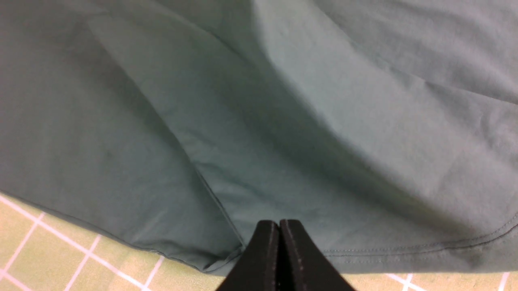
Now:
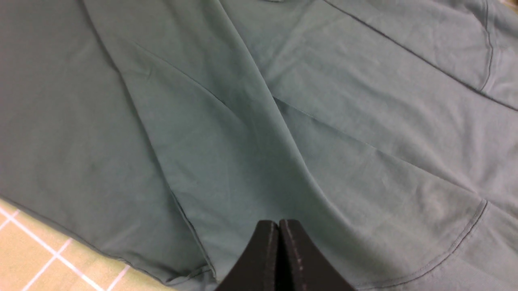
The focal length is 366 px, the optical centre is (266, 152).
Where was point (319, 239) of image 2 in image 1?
[369, 199]
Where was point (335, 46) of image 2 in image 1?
out of view
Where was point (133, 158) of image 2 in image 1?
[147, 138]
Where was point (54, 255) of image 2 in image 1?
[86, 254]
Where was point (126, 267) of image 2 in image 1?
[160, 258]
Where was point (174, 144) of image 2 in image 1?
[188, 114]
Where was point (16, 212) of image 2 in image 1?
[41, 215]
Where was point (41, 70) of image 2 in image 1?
[35, 58]
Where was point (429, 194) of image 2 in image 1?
[497, 125]
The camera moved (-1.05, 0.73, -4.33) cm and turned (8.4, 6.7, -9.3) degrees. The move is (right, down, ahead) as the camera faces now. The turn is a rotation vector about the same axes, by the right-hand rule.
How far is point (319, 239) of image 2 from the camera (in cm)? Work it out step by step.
Match in image 1: (369, 199)
Lens distortion: small
With the camera's turn undone = (369, 199) rotated by (-8.4, -6.7, 9.3) degrees = (313, 266)
Shift in y = 266 - 239 = 27 px
Pixels from centre = 266 - 152 = 114 px
Depth = (focal length * move down - pixels from centre * move ahead) / shift = (366 * 0.73 - 114 * (-4.33)) / 27 = (267.18 - (-493.62)) / 27 = 760.8 / 27 = 28.2 cm
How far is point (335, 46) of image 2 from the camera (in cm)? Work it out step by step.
Match in image 1: out of view, so can't triangulate
Estimated depth: about 38.5 cm
